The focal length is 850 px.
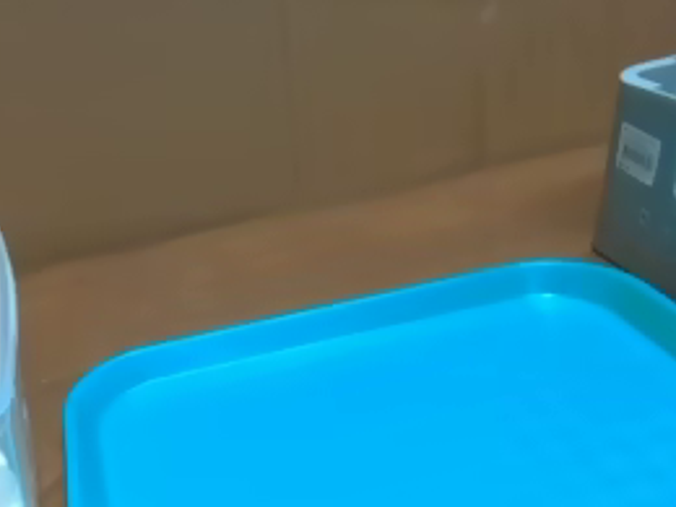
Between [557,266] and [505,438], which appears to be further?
[557,266]

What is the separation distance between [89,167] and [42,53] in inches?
3.33

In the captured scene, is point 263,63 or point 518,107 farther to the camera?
point 518,107

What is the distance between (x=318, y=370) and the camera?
440mm

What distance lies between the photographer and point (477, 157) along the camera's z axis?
680 mm

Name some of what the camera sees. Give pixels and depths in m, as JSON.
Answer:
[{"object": "brown cardboard wall", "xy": [167, 14], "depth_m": 0.563}]

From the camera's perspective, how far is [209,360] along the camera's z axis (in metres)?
0.450

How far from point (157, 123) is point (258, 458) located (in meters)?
0.295

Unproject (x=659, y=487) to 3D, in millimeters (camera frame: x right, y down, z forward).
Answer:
(122, 91, 348)

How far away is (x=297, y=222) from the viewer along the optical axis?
0.627 m

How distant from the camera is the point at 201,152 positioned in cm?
60.7

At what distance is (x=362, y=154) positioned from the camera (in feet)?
2.127

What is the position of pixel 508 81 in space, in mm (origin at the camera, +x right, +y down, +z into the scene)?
(120, -124, 664)

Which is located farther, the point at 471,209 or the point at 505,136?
the point at 505,136

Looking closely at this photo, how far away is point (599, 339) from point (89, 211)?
34.8cm

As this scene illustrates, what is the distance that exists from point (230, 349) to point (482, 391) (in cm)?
13.2

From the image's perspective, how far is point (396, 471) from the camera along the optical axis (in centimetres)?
36.6

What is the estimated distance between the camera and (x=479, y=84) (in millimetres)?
658
